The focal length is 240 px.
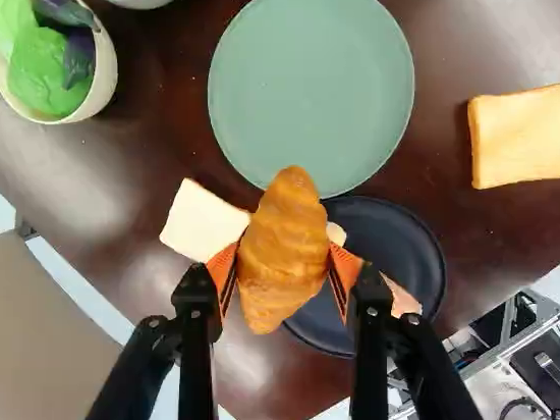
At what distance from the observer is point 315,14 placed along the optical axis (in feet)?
0.950

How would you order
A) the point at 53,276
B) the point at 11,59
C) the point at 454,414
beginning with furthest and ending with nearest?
the point at 53,276
the point at 11,59
the point at 454,414

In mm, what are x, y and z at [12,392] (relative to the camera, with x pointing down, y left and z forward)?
(368, 539, 461)

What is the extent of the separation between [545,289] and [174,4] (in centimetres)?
158.2

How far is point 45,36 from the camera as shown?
271mm

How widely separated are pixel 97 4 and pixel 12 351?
0.682m

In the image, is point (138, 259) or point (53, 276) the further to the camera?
point (53, 276)

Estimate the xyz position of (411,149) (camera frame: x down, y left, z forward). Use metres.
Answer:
(-0.080, -0.175, 0.321)

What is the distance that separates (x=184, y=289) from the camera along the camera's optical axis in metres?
0.126

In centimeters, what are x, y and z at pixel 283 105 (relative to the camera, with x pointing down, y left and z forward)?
(-13.6, -0.5, 31.9)

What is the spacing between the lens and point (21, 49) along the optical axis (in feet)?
0.859

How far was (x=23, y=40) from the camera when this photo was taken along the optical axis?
262mm

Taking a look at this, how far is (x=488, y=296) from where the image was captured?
13.72 inches

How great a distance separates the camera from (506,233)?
0.328 metres

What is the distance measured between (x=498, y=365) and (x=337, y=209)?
647 mm

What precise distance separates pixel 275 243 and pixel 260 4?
301mm

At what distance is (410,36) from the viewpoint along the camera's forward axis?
293mm

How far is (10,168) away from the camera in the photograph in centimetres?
40.6

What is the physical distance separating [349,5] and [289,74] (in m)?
0.100

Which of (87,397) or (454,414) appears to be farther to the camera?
(87,397)

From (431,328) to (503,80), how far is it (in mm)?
343

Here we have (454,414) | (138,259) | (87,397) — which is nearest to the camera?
(454,414)

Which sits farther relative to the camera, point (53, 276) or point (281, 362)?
point (53, 276)
